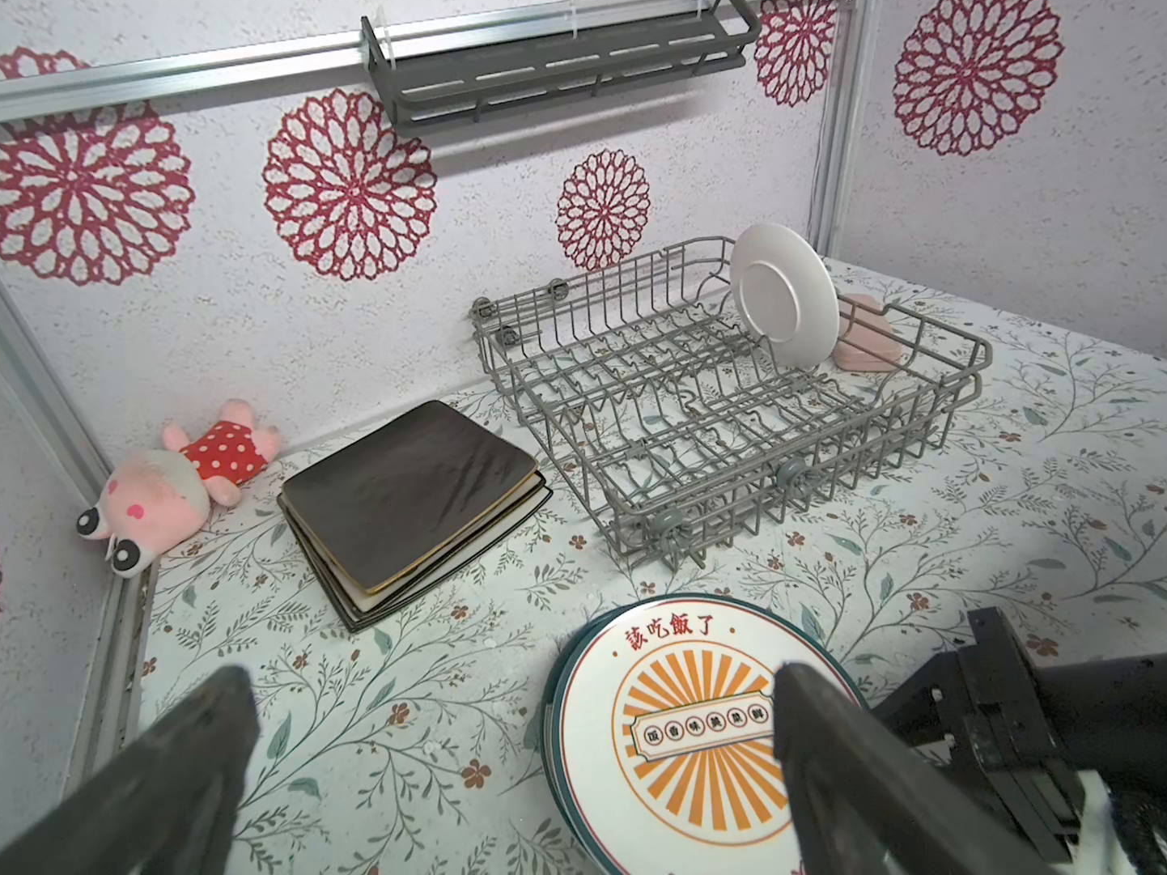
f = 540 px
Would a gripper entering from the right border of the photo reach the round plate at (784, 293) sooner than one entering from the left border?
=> yes
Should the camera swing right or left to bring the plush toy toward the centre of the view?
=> left
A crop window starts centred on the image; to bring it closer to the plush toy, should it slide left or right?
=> left
